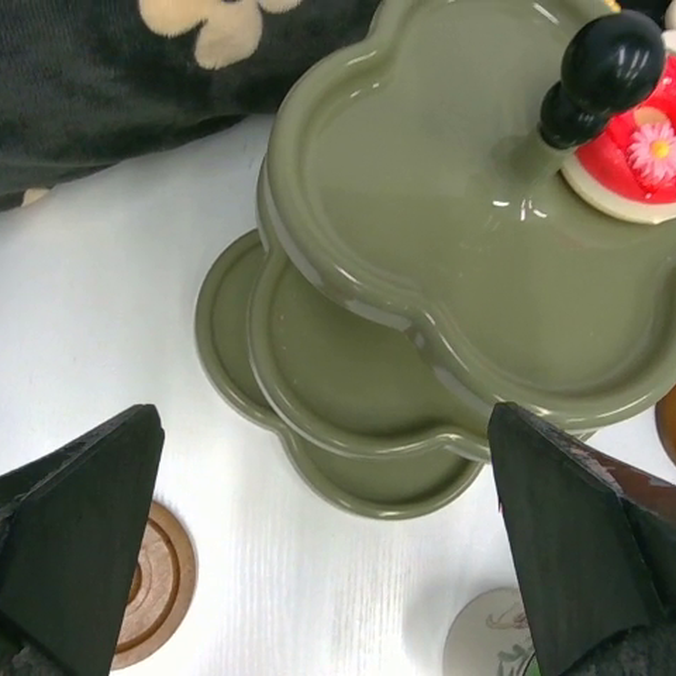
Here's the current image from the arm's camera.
To hold on to the knob with a single half-width crop, which side should I cut away, right or left?

Left

Measuring sideways from the knob, which edge of the frame, right or left, could a ruler reach only in the longest distance?

Left

In a top-bottom mirrored copy of this photo, which side shows the red donut, left or right?

Right

